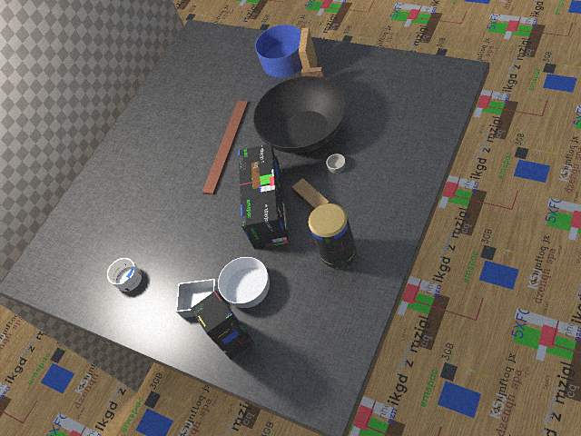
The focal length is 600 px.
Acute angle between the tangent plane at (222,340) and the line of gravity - 0 degrees
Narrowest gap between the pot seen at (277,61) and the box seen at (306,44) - 1cm
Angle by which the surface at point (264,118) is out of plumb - 36 degrees
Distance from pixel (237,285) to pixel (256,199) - 16cm
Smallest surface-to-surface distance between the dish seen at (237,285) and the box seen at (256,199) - 3cm
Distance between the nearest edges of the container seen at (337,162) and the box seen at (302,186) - 5cm
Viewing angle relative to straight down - 35 degrees
